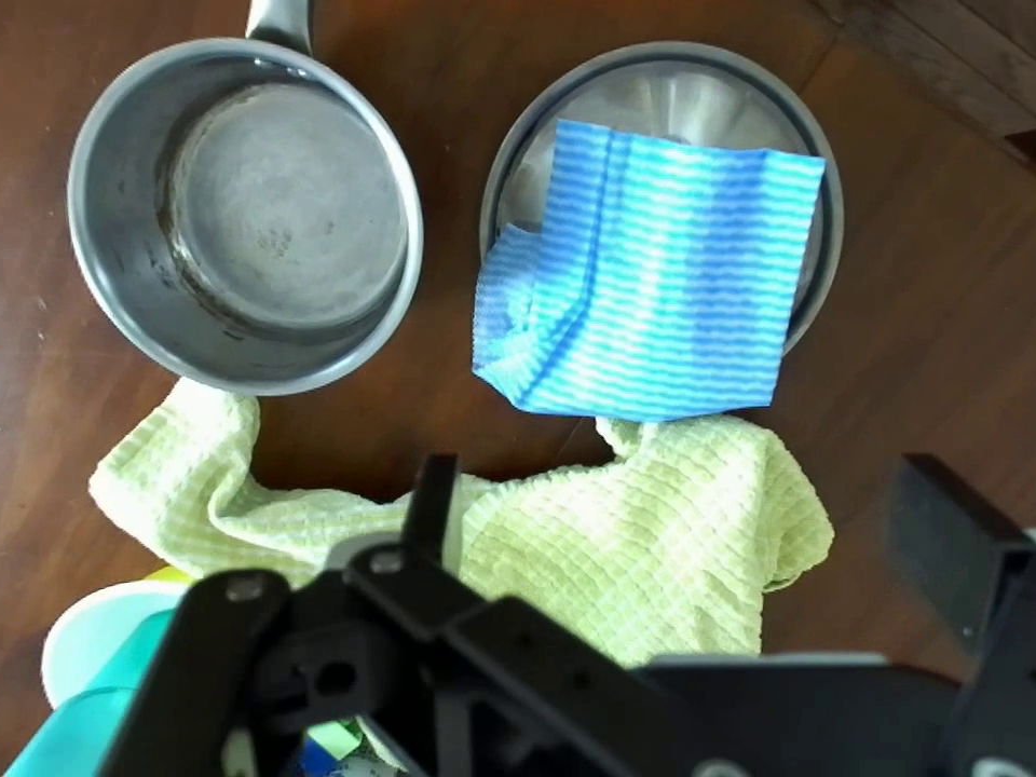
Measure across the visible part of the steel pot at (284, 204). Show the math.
Real size ≈ 15.1 cm
Opposite edges: (160, 50), (328, 382)
Size in the image = sqrt((328 - 160)^2 + (382 - 50)^2) = 372 px
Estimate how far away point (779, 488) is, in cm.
42.4
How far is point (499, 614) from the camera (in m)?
0.096
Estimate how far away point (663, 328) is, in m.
0.386
